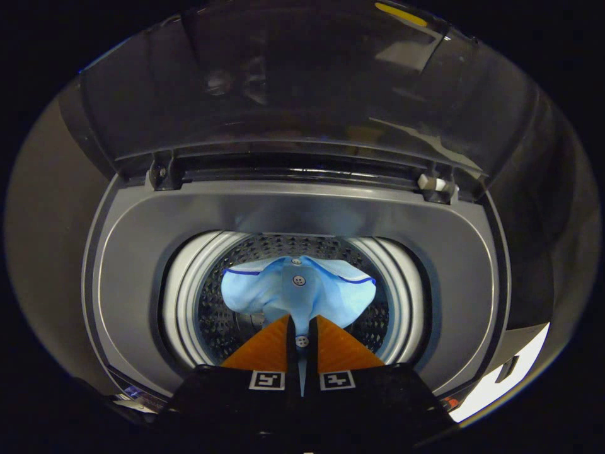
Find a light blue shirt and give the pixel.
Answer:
(294, 293)

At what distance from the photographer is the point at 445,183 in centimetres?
9.1

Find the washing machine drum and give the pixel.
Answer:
[212,321]

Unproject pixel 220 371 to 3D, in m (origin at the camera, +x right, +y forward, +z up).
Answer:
(-0.036, 0.062, -0.070)

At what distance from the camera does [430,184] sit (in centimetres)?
9.2

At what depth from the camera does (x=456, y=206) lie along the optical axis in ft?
0.304

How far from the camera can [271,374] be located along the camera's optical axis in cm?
6.5

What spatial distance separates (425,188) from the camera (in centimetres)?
9.4

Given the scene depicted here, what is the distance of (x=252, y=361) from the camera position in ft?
0.255

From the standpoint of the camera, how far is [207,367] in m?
0.064

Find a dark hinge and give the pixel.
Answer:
(162, 173)

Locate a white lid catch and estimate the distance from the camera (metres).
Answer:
(436, 184), 0.091 metres

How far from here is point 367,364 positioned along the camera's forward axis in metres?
0.073
